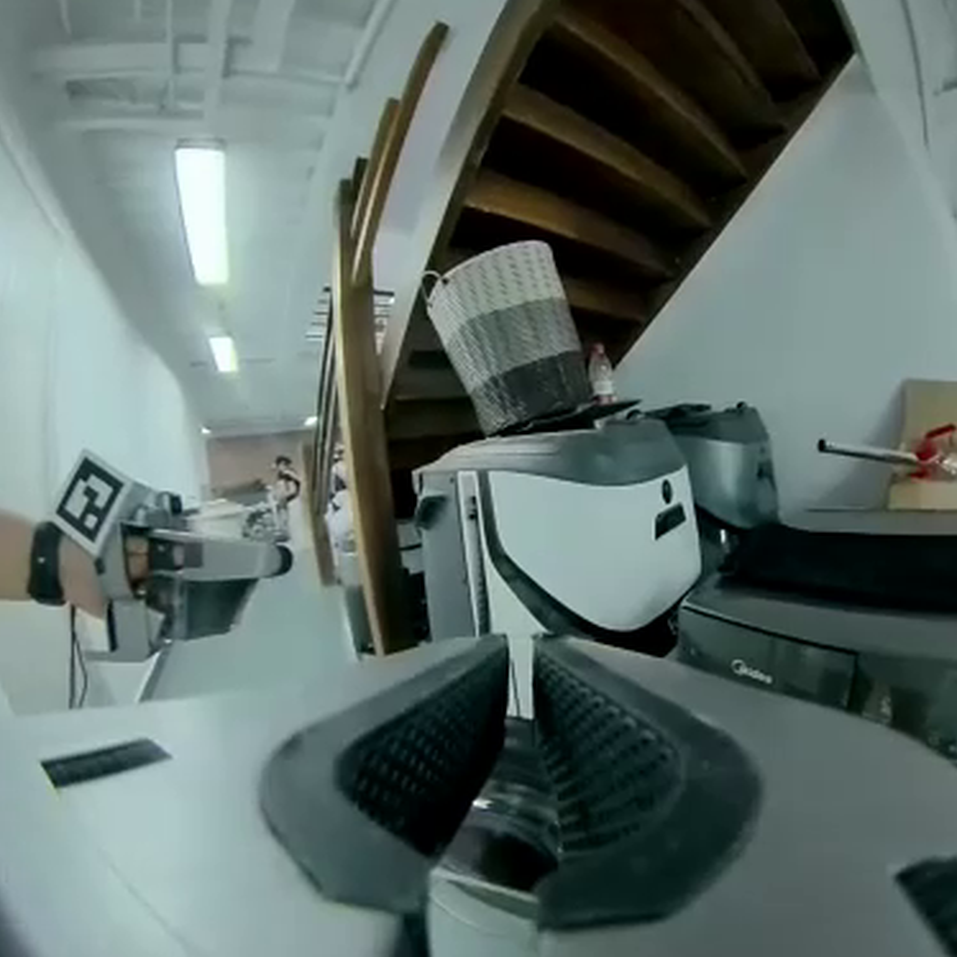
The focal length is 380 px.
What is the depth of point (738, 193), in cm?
141.7
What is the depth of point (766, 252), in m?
1.416
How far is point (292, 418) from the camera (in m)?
5.013
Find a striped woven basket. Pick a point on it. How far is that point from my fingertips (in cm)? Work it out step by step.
Where the fingertips would meet: at (493, 623), depth ~ 10.7 cm
Striped woven basket: at (502, 321), depth ~ 90.5 cm
Ahead = object depth - fingertip depth = 90.5 - 10.7 = 79.8 cm
Right of the fingertips ~ -2.7 cm
Down from the fingertips ~ -34.5 cm
Total distance = sqrt(ahead**2 + right**2 + down**2) = sqrt(79.8**2 + (-2.7)**2 + (-34.5)**2) = 87.0 cm
